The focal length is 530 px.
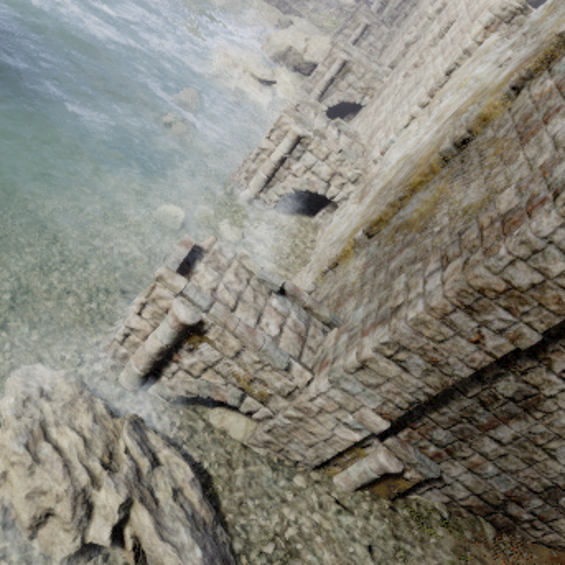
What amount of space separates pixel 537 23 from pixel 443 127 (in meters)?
2.87

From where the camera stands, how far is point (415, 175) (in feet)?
39.0

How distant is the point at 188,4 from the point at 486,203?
29490 millimetres

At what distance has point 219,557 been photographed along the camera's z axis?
8.50 metres

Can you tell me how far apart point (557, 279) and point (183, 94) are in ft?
59.9

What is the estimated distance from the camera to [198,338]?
31.5ft

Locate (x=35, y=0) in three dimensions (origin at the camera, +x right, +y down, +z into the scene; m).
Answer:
(-11.03, -12.59, 21.40)

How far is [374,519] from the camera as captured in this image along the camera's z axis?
34.1 feet

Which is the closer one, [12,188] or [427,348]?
[427,348]

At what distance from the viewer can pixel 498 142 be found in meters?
10.1

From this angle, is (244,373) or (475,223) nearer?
(475,223)

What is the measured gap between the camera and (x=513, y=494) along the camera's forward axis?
33.6 ft

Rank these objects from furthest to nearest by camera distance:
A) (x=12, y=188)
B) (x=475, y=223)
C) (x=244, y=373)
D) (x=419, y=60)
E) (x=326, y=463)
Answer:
1. (x=419, y=60)
2. (x=12, y=188)
3. (x=326, y=463)
4. (x=244, y=373)
5. (x=475, y=223)

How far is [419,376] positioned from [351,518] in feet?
11.1

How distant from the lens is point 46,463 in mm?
7565

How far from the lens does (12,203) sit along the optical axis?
1301 cm

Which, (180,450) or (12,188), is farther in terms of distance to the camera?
(12,188)

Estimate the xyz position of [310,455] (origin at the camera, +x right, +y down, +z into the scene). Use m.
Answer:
(0.46, 3.24, 10.49)

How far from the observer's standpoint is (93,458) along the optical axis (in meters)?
8.25

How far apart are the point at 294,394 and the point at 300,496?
200 cm

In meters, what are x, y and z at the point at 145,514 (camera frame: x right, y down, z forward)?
(-2.07, 3.41, 7.93)

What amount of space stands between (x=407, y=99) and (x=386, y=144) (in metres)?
3.06

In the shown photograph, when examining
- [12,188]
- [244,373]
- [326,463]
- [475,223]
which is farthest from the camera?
[12,188]
